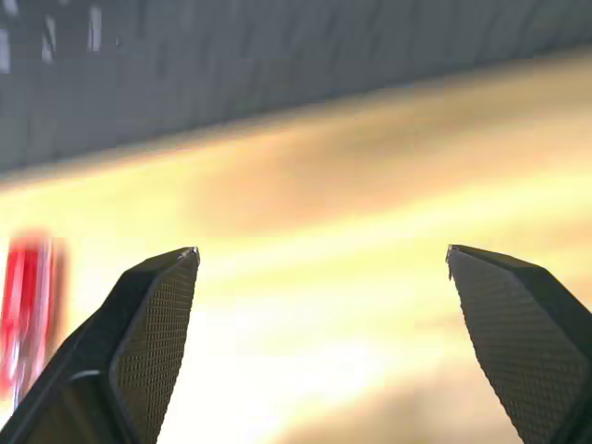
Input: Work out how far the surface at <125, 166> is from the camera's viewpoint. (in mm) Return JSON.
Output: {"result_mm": 261}
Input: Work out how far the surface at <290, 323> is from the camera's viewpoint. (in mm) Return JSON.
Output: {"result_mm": 189}
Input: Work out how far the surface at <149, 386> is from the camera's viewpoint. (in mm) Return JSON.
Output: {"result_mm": 68}
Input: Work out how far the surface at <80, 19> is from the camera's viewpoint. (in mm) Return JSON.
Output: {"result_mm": 181}
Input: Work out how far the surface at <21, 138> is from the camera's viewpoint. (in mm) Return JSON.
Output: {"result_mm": 239}
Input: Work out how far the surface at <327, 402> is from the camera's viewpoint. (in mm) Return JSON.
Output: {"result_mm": 169}
